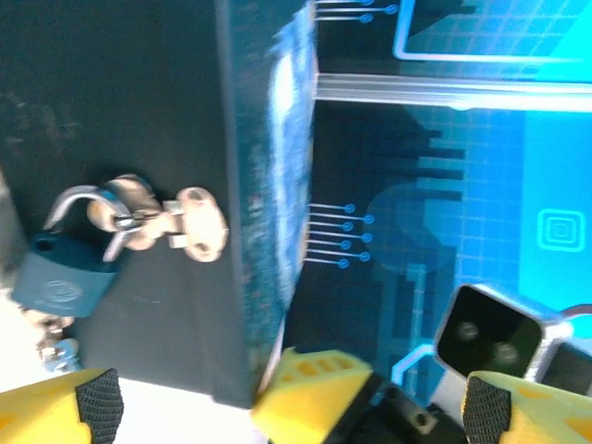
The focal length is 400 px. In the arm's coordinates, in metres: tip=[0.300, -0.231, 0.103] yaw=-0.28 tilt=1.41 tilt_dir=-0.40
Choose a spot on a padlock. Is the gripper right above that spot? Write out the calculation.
Padlock: pixel (65, 275)
Going straight down, the gripper lands: left of the image
Gap right in the image: about 0.023 m
Gap up in the image: about 0.009 m
Image right, in the arm's axes = (cos(yaw), sin(yaw)) = (cos(-0.28), sin(-0.28)) = (0.961, -0.276)
Image up, in the arm's axes = (-sin(yaw), cos(yaw)) = (0.276, 0.961)
Move = gap right * image right + gap up * image up = 0.023 * (0.961, -0.276) + 0.009 * (0.276, 0.961) = (0.025, 0.002) m
New position = tip + move = (0.300, -0.231) + (0.025, 0.002) = (0.325, -0.229) m
Length of the move = sqrt(0.025^2 + 0.002^2) = 0.025 m
Lined up (within 0.02 m)? 0.025 >= 0.02, so no
